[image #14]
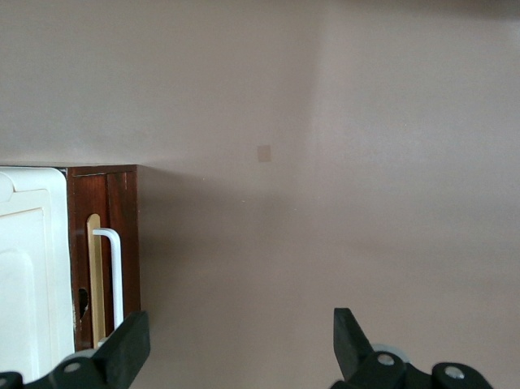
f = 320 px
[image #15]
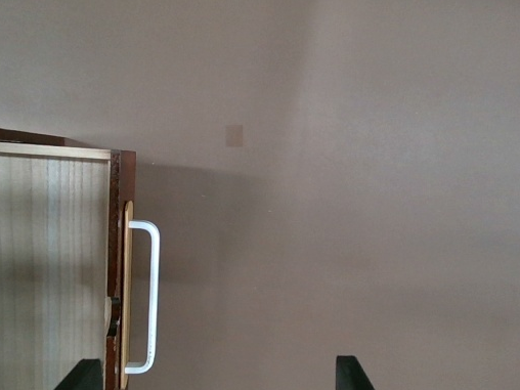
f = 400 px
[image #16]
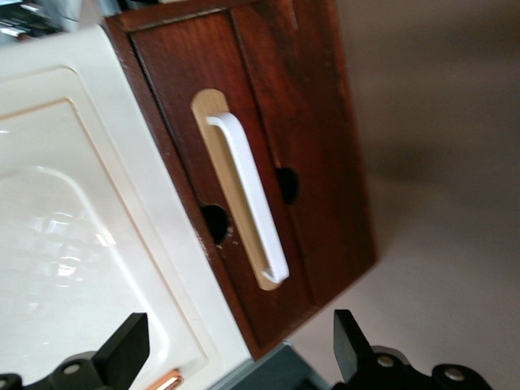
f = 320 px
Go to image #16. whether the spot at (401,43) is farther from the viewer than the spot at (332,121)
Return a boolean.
false
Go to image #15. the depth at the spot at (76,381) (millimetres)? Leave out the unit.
122
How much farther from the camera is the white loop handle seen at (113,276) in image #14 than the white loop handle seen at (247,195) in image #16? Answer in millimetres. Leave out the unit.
170
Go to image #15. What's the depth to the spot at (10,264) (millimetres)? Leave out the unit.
410
